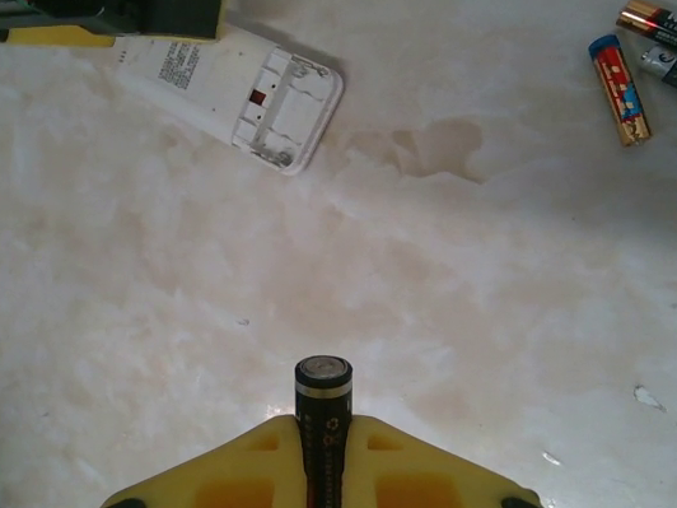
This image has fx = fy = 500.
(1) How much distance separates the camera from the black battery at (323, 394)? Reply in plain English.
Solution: The distance from the camera to the black battery at (323, 394) is 8.3 centimetres.
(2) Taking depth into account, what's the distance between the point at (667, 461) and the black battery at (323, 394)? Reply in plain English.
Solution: The point at (667, 461) and the black battery at (323, 394) sit about 17.7 centimetres from each other.
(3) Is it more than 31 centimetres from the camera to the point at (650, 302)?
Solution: no
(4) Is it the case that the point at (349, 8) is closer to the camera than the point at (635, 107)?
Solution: no
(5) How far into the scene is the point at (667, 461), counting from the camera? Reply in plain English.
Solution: From the viewpoint of this photo, the point at (667, 461) is 19.3 centimetres away.
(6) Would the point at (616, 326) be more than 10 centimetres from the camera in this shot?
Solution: yes
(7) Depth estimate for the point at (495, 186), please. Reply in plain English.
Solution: By my estimate, the point at (495, 186) is 21.5 centimetres from the camera.
